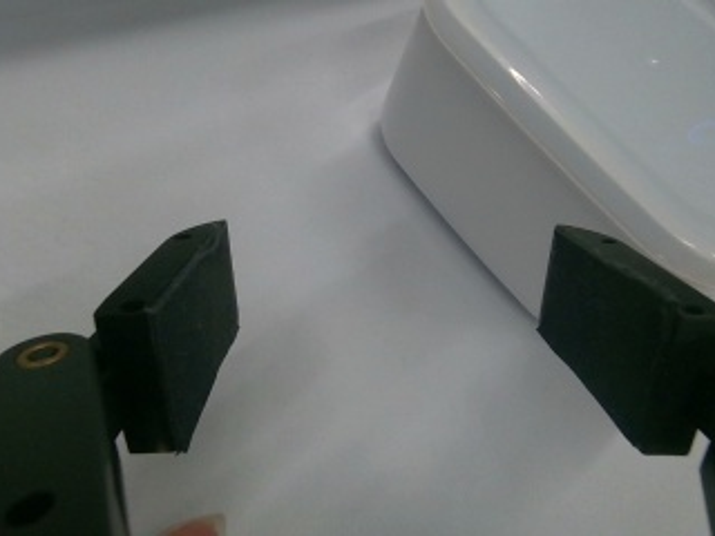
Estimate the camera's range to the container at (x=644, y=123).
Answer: 5.0 in.
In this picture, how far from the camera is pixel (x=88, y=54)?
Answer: 6.5 in.
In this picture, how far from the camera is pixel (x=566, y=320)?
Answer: 3.7 in.
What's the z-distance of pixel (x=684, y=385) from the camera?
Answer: 2.9 in.
